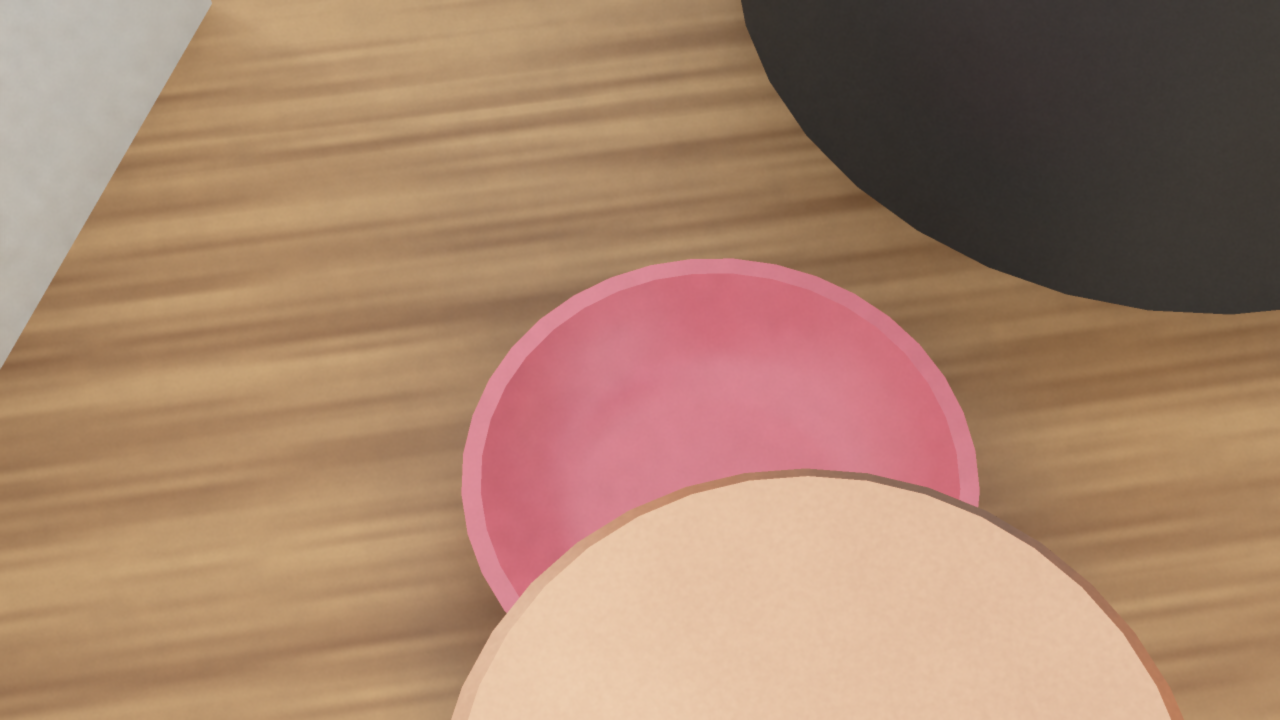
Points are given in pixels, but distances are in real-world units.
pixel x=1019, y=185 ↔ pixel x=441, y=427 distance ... 105 mm
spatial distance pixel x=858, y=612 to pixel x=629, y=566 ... 24 mm
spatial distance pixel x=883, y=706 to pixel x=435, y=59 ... 211 mm
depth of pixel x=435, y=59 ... 378 mm
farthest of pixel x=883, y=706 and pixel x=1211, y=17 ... Pixel x=1211, y=17
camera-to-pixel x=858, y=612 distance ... 204 mm
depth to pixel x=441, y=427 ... 337 mm
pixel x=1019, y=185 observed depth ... 331 mm
